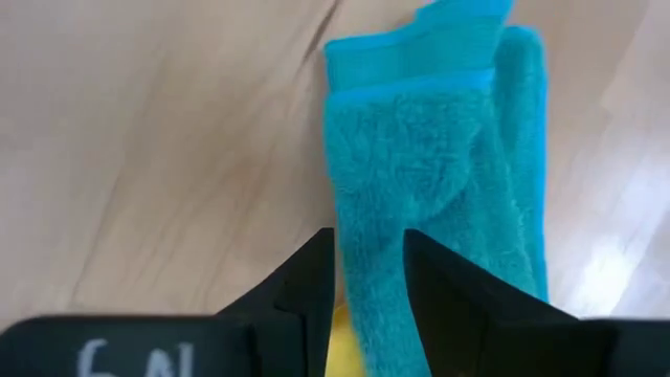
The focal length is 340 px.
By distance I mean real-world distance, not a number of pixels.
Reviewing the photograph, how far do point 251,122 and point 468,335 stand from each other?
0.099 m

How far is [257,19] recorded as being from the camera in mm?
118

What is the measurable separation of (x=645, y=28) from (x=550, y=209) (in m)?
0.106

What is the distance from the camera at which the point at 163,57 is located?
112 millimetres

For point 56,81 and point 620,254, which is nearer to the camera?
point 56,81

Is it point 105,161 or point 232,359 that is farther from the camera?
point 105,161

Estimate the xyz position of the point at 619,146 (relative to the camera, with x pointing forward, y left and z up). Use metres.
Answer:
(0.191, -0.161, 0.025)

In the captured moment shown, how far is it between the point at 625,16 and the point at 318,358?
218 millimetres

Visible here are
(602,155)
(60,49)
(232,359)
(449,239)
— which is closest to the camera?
(232,359)

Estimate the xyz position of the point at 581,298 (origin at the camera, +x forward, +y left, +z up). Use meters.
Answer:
(0.210, -0.154, -0.068)

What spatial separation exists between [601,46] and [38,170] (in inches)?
9.77

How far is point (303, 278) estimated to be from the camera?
0.235 ft

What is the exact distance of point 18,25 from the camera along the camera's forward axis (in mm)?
99

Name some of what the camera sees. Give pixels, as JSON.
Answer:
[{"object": "teal towel", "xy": [440, 136]}]

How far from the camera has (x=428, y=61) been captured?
12.5cm

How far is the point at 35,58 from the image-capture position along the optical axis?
0.102 meters

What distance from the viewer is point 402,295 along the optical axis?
0.434 ft

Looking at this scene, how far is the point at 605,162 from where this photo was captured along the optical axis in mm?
190
